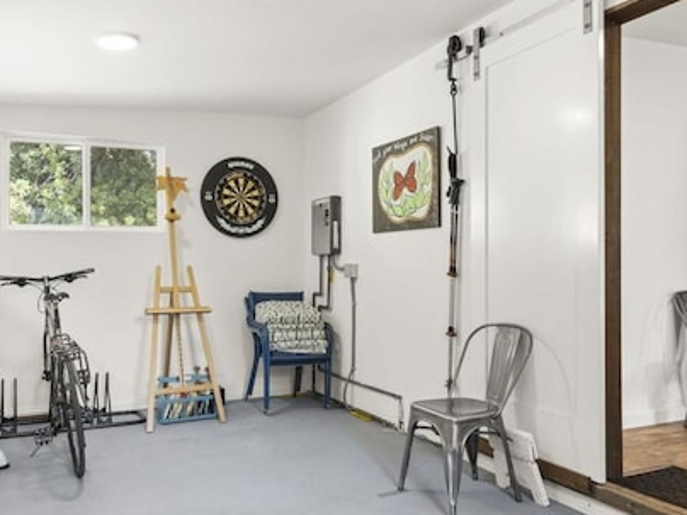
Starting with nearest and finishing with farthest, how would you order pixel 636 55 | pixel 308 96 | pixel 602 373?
pixel 602 373 → pixel 636 55 → pixel 308 96

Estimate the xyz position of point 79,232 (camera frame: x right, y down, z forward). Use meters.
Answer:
(-2.24, -0.22, 5.36)

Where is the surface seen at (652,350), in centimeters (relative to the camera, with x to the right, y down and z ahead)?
(210, 64, 451)

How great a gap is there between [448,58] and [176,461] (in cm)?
301

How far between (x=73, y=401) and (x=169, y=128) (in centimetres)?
283

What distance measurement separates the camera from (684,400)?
4.64 meters

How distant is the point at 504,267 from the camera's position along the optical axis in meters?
3.61

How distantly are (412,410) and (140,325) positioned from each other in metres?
3.04

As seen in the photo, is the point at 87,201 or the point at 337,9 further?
the point at 87,201

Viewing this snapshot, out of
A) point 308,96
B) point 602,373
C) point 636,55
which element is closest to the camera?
point 602,373

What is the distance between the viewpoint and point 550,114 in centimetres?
333

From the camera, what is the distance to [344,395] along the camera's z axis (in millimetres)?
5468

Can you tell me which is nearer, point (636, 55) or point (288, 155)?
point (636, 55)

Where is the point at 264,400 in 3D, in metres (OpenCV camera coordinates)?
(-0.67, 1.20, 5.37)

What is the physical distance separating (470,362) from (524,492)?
804 mm

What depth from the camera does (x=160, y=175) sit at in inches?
218

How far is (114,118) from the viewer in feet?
18.1

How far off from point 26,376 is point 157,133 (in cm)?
233

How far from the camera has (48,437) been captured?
14.1ft

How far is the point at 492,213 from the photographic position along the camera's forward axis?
3707mm

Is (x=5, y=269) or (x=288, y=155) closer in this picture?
(x=5, y=269)

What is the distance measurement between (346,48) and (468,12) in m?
0.86

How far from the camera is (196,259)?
572 cm
